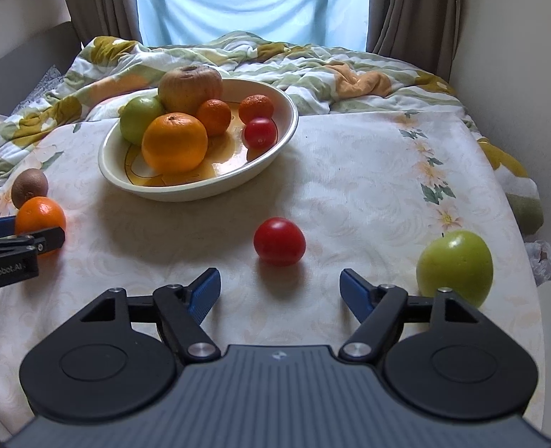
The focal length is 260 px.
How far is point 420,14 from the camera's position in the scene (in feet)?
2.616

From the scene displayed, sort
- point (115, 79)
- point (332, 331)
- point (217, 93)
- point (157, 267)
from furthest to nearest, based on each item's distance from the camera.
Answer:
point (115, 79) → point (217, 93) → point (157, 267) → point (332, 331)

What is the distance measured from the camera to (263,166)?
0.656ft

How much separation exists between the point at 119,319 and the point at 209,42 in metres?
1.288

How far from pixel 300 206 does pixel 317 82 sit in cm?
56.5

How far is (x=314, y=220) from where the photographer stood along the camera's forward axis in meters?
0.196

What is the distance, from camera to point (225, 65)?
0.845 metres

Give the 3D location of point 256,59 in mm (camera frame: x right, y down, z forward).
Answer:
(-76, -642, 896)

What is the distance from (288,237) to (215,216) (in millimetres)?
67

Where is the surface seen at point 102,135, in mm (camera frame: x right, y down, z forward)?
(-233, -115, 287)

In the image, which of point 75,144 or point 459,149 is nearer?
point 459,149

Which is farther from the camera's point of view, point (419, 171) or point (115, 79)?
point (115, 79)

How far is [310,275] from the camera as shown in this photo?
169mm

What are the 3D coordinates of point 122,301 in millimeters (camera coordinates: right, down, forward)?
(-53, 27, 78)

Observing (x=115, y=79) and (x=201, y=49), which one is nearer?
(x=115, y=79)

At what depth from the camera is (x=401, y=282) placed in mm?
162

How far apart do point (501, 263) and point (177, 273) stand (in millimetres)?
251

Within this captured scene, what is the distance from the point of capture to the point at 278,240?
16.1cm

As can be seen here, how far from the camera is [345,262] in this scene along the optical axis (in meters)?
0.174

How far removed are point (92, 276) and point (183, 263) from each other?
79 millimetres

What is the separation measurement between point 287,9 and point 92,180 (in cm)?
135.7

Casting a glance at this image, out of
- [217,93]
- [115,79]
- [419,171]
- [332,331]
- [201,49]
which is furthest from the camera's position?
[201,49]

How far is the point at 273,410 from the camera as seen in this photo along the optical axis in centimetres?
4.1
